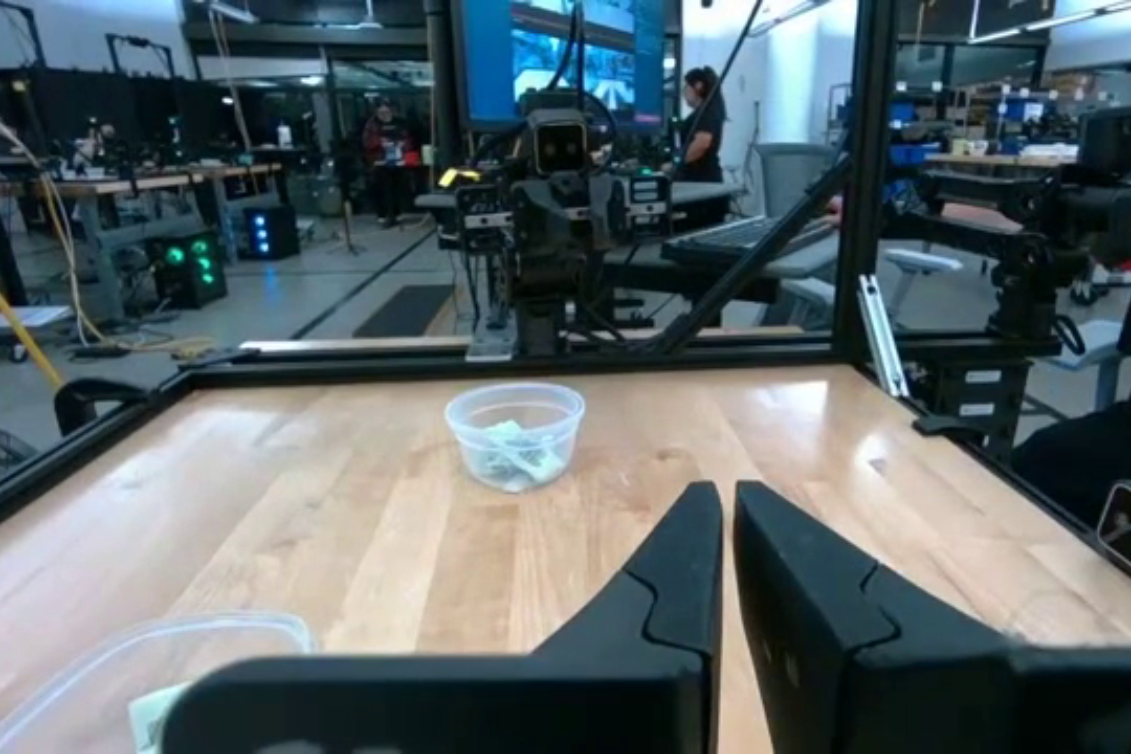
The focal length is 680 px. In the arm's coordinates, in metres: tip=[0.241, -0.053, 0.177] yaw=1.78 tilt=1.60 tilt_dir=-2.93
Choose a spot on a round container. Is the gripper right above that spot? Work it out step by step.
Round container: at (497, 430)
Going straight down, the gripper lands: below the image
Offset right in the image ≈ -0.136 m
Offset up in the image ≈ 0.392 m
Image right, in the arm's axes = (cos(yaw), sin(yaw)) = (cos(1.78), sin(1.78)) = (-0.208, 0.978)
Image up, in the arm's axes = (-sin(yaw), cos(yaw)) = (-0.978, -0.208)
Move = offset right · image right + offset up · image up = -0.136 · (-0.208, 0.978) + 0.392 · (-0.978, -0.208) = (-0.355, -0.215) m
Target = tip + move = (0.241, -0.053) + (-0.355, -0.215) = (-0.114, -0.268) m
Distance to move = √((-0.355)² + (-0.215)²) = 0.415 m
Lined up (within 0.02 m)? 0.415 ≥ 0.02, so no
